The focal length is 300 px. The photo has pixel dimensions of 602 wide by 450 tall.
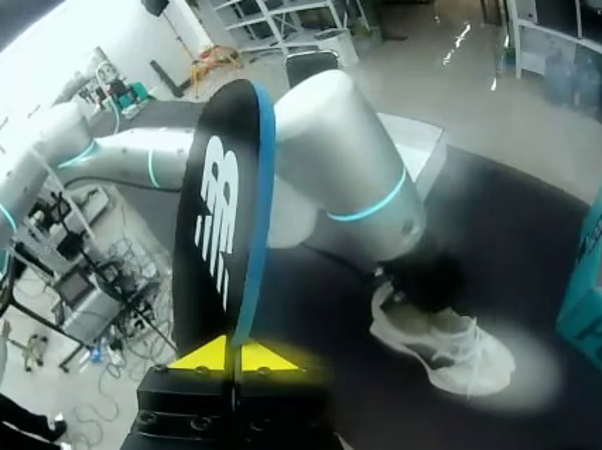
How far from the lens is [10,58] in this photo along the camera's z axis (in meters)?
2.038

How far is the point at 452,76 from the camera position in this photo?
2298 millimetres

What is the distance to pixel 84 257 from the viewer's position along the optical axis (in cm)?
184.8

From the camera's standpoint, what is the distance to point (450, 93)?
7.093 ft

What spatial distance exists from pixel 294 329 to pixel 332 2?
3.575 meters

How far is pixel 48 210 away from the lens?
2.472 m

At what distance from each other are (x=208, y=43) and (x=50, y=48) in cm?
263.8

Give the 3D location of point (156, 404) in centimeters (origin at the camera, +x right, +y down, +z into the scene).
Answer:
(-3.8, 5.1, 6.6)

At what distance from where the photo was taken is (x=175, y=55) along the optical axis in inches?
159.29

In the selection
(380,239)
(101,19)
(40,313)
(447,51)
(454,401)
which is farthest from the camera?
(101,19)

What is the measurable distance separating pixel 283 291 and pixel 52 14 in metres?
4.743

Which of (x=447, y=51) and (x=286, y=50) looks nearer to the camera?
(x=447, y=51)

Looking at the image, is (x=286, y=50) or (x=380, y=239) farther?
(x=286, y=50)

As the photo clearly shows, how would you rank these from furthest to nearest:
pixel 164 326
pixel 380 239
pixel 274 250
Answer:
pixel 164 326 > pixel 274 250 > pixel 380 239

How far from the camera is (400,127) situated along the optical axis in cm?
69.0

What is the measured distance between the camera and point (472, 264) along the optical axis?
521 millimetres

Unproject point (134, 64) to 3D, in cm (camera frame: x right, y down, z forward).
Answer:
(-245.0, -257.6, 364.5)

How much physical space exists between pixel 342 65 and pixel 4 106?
4.439 metres

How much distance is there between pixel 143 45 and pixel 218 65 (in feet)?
4.531

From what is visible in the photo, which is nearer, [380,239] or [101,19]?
[380,239]

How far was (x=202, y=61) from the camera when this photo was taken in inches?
171.84

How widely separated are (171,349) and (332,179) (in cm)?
162.9

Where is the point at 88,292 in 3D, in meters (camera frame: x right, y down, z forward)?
(-1.337, 0.444, 1.524)
